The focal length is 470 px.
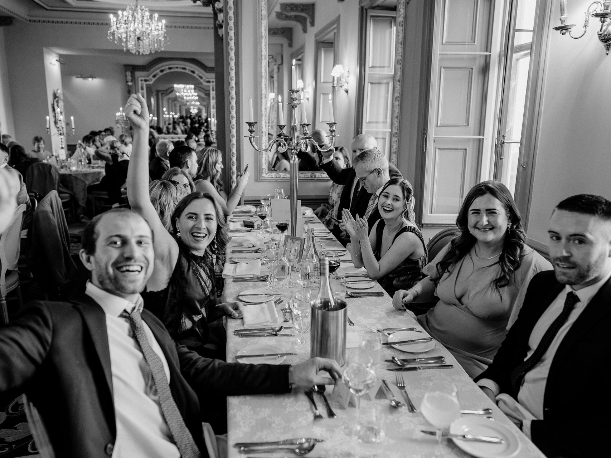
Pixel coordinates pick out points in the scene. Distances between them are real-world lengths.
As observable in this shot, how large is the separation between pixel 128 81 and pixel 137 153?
12093 mm

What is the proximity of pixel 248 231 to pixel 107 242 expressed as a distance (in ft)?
7.76

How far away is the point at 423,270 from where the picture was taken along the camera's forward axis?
2.30 meters

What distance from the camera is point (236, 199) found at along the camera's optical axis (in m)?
4.23

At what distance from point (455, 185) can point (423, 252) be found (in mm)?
1974

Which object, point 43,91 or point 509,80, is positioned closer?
point 509,80

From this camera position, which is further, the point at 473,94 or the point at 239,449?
the point at 473,94

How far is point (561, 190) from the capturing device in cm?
298

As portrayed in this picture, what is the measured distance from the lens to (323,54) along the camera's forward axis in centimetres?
561

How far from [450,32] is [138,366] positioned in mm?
3914

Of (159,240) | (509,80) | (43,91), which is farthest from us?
(43,91)

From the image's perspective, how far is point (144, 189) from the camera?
5.73 feet

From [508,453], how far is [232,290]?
1.41 m

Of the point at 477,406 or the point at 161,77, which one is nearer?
the point at 477,406

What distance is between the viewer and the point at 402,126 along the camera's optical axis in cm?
487

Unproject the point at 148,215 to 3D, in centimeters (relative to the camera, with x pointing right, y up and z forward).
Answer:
(-59, 5, 176)

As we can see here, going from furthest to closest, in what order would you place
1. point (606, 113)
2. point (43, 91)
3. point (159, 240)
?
point (43, 91), point (606, 113), point (159, 240)

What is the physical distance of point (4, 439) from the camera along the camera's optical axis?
225 centimetres

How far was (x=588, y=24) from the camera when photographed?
106 inches

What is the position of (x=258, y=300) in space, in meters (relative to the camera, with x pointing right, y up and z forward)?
(-0.21, -0.31, 2.04)

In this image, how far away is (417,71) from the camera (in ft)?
15.3

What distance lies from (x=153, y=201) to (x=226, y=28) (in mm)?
2713

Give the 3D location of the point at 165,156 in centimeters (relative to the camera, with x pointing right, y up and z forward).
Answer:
(-156, 81, 521)
